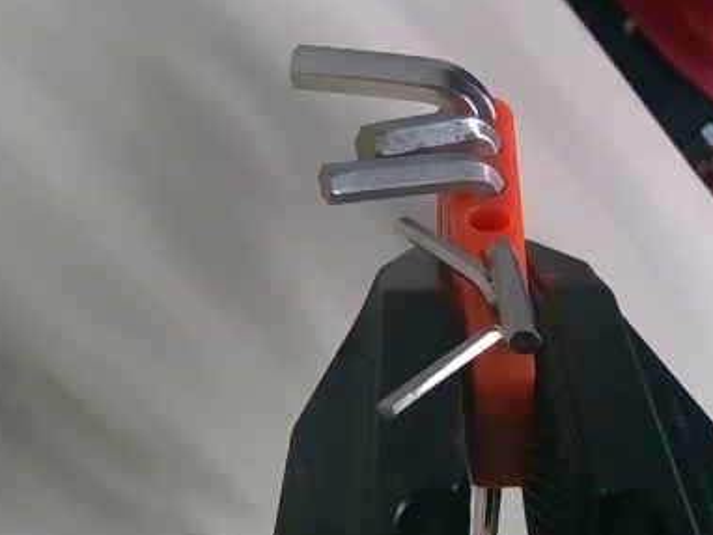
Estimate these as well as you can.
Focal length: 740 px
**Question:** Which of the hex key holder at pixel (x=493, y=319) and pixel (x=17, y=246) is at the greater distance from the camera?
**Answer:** pixel (x=17, y=246)

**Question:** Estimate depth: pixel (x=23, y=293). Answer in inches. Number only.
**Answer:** 4.8

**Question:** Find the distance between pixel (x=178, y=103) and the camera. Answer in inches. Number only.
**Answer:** 6.8

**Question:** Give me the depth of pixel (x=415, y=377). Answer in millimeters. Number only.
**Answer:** 67

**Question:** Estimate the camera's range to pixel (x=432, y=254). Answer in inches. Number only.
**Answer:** 3.3

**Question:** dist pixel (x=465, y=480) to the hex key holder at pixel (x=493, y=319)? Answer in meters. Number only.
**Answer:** 0.018

